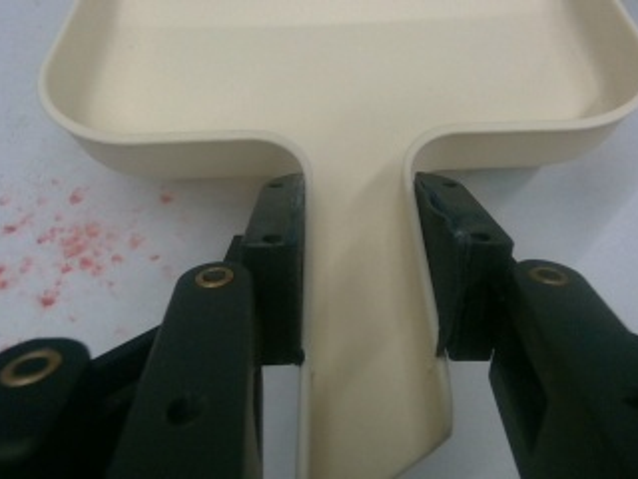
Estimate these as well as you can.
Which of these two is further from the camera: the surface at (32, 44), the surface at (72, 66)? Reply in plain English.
Of the surface at (32, 44) and the surface at (72, 66), the camera is farther from the surface at (32, 44).
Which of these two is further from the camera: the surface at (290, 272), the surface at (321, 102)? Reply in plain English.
Of the surface at (290, 272) and the surface at (321, 102), the camera is farther from the surface at (321, 102).
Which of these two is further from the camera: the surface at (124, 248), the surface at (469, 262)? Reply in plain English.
Of the surface at (124, 248) and the surface at (469, 262), the camera is farther from the surface at (124, 248).
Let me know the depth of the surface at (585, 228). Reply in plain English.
The camera is separated from the surface at (585, 228) by 0.141 m.
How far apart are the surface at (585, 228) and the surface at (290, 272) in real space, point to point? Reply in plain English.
The direct distance between the surface at (585, 228) and the surface at (290, 272) works out to 0.116 m.
